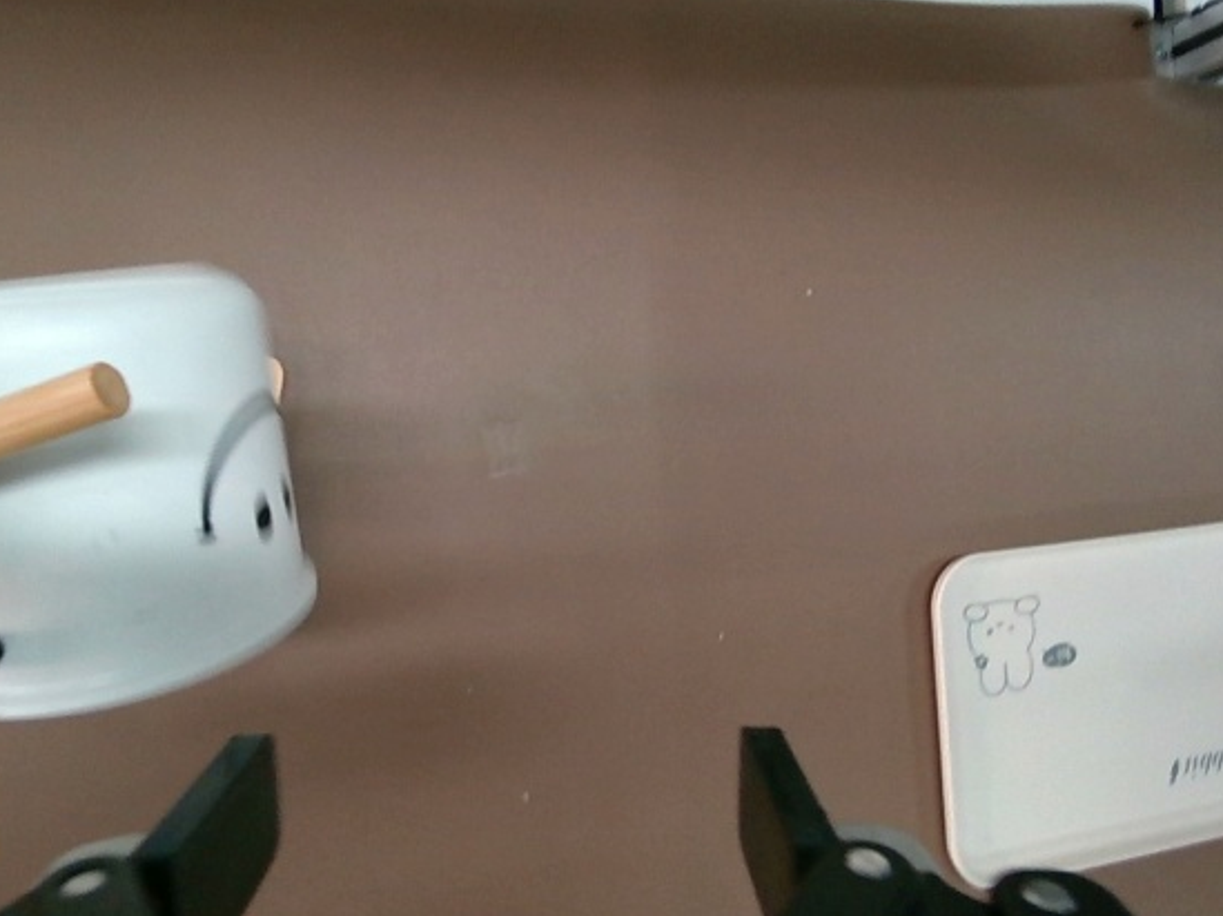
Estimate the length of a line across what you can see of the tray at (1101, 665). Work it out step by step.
Real size ≈ 22.1 cm
Opposite edges: (1091, 539), (1131, 855)
Size in the image = sqrt((1131 - 1091)^2 + (855 - 539)^2) = 319 px
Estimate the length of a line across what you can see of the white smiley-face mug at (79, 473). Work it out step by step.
Real size ≈ 9.2 cm
Opposite edges: (42, 279), (124, 703)
Size in the image = sqrt((124 - 42)^2 + (703 - 279)^2) = 432 px
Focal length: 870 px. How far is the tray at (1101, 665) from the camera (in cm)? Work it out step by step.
Depth = focal length * real size / size in the image = 870 * 22.1 / 319 = 60.3 cm
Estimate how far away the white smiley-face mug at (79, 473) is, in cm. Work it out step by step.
Depth = focal length * real size / size in the image = 870 * 9.2 / 432 = 18.5 cm
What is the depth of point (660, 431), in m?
0.519
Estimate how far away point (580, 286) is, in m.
0.509
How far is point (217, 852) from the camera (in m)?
0.125
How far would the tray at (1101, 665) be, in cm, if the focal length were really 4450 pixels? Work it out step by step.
Depth = focal length * real size / size in the image = 4450 * 22.1 / 319 = 308.3 cm
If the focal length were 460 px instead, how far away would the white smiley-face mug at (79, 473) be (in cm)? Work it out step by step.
Depth = focal length * real size / size in the image = 460 * 9.2 / 432 = 9.8 cm
